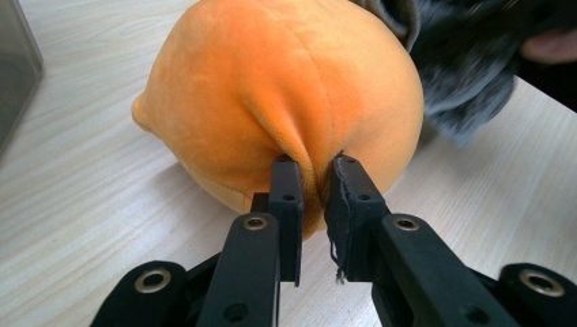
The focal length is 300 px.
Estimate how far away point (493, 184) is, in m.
0.236
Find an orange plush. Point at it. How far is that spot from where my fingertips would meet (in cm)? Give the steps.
Where the fingertips would meet: pixel (313, 183), depth ≈ 11.4 cm
Orange plush: pixel (283, 75), depth ≈ 8.9 cm
Forward = object depth − fingertip depth = 8.9 − 11.4 = -2.5 cm
Right of the fingertips ≈ -1.1 cm
Down from the fingertips ≈ -3.4 cm
Total distance = √(forward² + right² + down²) = √((-2.5)² + (-1.1)² + (-3.4)²) = 4.4 cm
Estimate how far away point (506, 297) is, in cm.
5.6
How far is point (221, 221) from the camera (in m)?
0.173
